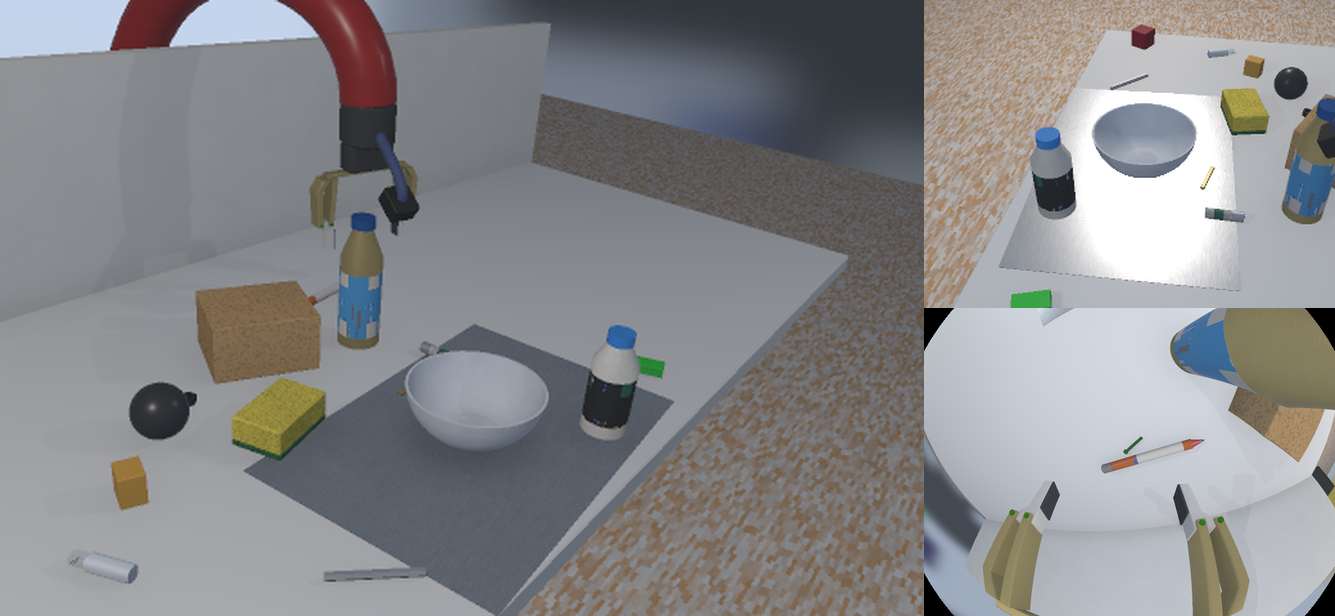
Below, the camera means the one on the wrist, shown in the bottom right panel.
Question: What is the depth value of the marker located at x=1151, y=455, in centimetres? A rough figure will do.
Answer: Estimated at 18 centimetres.

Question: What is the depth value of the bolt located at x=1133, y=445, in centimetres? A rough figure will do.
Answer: Estimated at 18 centimetres.

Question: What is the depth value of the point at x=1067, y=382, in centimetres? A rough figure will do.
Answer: Estimated at 13 centimetres.

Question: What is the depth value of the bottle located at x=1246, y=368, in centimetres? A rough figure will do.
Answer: Estimated at 3 centimetres.

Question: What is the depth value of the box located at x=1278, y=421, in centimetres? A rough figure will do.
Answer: Estimated at 8 centimetres.

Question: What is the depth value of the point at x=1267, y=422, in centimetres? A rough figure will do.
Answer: Estimated at 8 centimetres.

